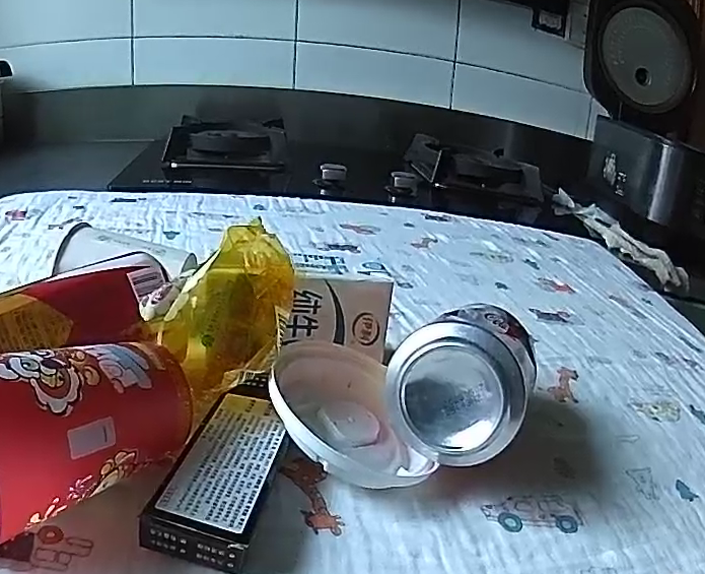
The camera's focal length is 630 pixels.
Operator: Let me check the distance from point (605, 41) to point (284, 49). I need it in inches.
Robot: It comes to 25.0 in.
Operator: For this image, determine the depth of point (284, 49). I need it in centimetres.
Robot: 122.7 cm or so.
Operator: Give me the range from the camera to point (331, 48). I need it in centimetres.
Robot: 123.7 cm from the camera.
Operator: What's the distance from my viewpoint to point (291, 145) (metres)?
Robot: Somewhere near 1.258 m.
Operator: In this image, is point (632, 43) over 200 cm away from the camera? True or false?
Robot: false
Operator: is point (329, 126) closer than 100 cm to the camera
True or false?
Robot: false
